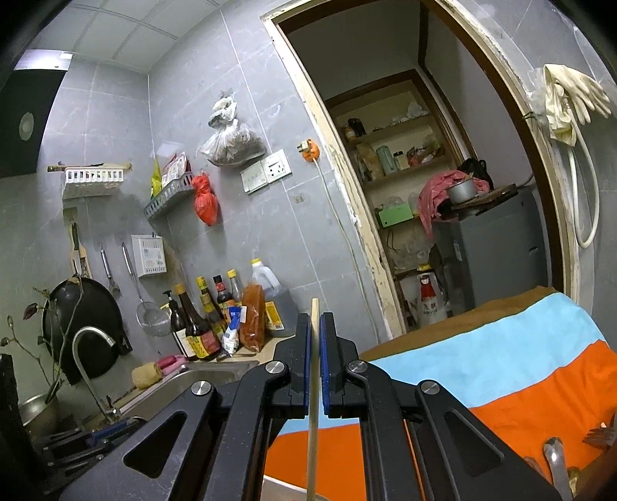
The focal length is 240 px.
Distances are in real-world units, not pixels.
Measured point to point, the spot at (464, 355) and the spot at (407, 98) are 212.6 cm apart.
The depth of the spot at (305, 366) is 8.1 cm.
From the viewpoint of this photo, the spot at (464, 355) is 28.2 cm away.
The distance separating the spot at (166, 89) and the spot at (279, 153) is roughly 84.3 cm.
Relative to the camera, the spot at (237, 86) sits at a depth of 68.4 cm.
The spot at (166, 89) is at a depth of 80.7 cm.
